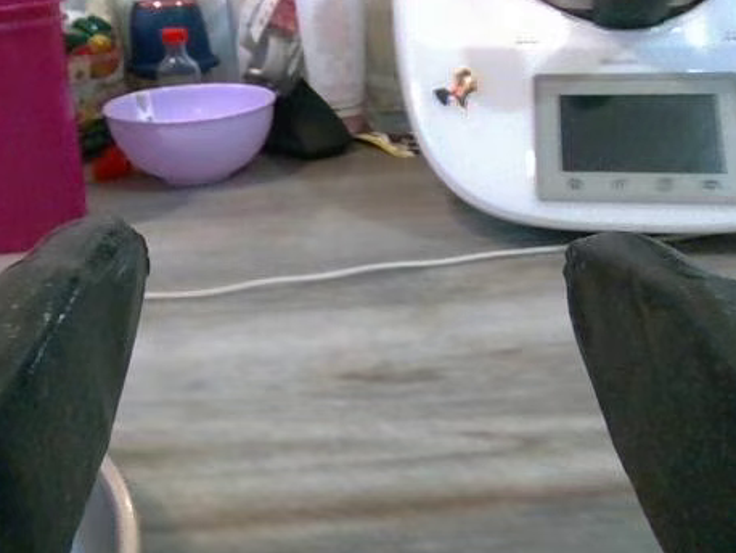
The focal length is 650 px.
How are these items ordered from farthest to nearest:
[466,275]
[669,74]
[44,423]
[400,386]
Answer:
[669,74] → [466,275] → [400,386] → [44,423]

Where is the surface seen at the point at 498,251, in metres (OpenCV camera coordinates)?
(0.078, -0.016, 0.399)

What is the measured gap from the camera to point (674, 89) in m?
0.403

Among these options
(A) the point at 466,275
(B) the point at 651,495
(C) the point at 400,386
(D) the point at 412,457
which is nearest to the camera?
(B) the point at 651,495

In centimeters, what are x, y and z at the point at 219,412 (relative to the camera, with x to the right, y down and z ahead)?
(-6.1, 5.6, 26.9)

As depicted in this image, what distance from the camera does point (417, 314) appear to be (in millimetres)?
336

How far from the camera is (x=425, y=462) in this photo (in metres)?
0.244

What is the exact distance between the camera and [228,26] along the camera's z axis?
607mm

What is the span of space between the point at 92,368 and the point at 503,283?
30.9 cm

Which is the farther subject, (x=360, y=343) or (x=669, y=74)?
(x=669, y=74)

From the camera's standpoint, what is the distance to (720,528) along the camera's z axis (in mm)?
72

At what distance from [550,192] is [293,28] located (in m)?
0.318

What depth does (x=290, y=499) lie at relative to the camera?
22.9cm

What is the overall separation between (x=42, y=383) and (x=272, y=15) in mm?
582

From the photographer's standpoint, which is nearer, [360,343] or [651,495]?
[651,495]

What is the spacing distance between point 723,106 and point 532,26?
0.125 metres

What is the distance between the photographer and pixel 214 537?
0.214 meters

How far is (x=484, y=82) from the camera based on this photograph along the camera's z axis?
415 millimetres

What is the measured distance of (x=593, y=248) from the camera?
0.324 ft

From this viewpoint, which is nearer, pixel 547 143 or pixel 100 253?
pixel 100 253

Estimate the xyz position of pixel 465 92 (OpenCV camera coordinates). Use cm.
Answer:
(6.2, -11.8, 41.3)

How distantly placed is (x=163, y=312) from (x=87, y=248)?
27.1 cm

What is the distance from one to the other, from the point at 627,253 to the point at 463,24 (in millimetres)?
376
